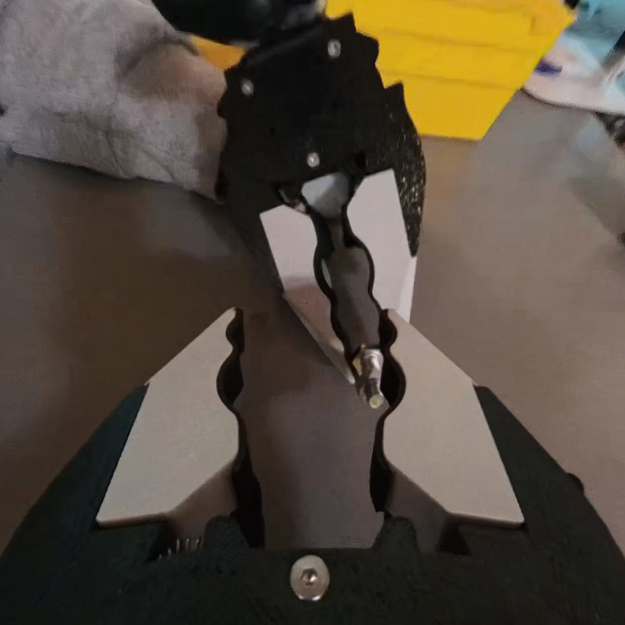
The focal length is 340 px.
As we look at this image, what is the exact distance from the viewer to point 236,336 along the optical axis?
4.90 inches

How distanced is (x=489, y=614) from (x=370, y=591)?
1.6 cm

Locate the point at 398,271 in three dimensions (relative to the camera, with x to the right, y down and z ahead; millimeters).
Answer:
(42, -18, 169)

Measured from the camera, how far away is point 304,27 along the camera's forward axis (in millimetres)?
153

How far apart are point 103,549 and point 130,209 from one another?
23.6 cm

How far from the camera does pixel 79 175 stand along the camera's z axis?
0.252 meters

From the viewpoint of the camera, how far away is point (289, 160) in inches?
6.49

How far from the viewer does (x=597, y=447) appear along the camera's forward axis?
7.86 inches

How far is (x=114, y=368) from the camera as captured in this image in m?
0.179

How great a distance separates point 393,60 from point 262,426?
29.8cm

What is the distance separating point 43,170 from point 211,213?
0.392 ft

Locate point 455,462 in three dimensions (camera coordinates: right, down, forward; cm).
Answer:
(3.0, 3.2, 6.9)

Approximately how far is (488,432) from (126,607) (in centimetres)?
7.5

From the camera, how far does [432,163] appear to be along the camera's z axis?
33.5cm

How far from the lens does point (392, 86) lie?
15.6cm

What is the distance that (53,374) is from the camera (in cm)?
17.2

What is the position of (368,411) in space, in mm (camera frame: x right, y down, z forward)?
(32, 58, 189)
